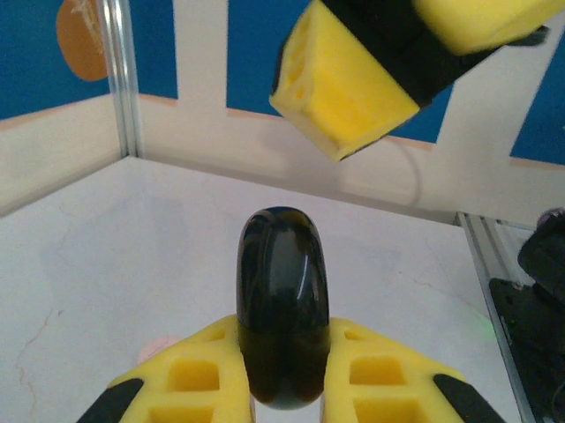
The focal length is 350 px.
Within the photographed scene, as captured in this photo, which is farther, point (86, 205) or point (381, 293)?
point (86, 205)

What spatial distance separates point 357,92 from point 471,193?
639 millimetres

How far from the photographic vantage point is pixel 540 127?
1.894 ft

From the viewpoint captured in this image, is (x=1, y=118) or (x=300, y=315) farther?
(x=1, y=118)

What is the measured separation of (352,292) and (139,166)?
1.705ft

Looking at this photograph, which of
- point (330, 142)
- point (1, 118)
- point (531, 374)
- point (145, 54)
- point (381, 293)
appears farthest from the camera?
point (145, 54)

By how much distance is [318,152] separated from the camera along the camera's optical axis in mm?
706

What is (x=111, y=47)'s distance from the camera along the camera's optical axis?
70.0cm

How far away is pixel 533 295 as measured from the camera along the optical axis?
15.28 inches

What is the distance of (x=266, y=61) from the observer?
2.158 ft

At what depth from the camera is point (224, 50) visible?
2.203 feet

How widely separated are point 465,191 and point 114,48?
75.5 cm

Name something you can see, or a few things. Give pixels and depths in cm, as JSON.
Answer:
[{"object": "charging case", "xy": [282, 300], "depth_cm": 6.7}]

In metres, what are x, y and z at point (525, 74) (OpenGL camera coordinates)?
(0.389, 0.217, -0.552)

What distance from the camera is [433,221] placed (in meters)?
0.64

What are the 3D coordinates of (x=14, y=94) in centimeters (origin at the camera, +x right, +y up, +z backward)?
(-42.4, 18.2, -54.2)

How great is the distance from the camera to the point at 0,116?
20.86 inches

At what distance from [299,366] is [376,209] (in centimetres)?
61.2
